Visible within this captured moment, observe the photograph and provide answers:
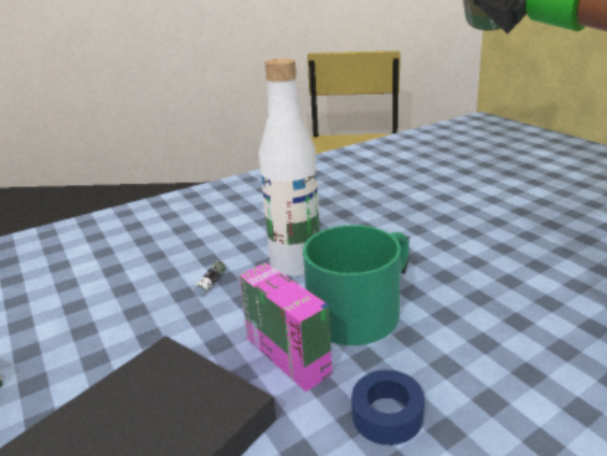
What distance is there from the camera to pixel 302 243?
0.566 m

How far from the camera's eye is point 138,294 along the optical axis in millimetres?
573

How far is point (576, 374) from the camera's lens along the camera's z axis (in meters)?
0.421

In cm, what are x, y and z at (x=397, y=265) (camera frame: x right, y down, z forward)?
(8.5, 3.4, 46.2)

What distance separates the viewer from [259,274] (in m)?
0.458

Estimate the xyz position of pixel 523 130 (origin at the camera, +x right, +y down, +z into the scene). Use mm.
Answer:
(440, -194, 982)

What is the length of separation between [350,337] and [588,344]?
21.4 cm

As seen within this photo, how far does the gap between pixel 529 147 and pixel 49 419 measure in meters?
0.822

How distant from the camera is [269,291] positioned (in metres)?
0.433

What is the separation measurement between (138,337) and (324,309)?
7.96 inches

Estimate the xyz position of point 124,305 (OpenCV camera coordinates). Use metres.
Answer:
(-0.184, 0.079, 0.559)

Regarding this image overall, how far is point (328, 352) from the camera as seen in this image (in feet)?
1.418

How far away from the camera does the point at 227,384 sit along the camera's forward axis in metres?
0.412

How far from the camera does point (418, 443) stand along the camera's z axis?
0.379m

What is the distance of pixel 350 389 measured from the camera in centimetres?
43.0
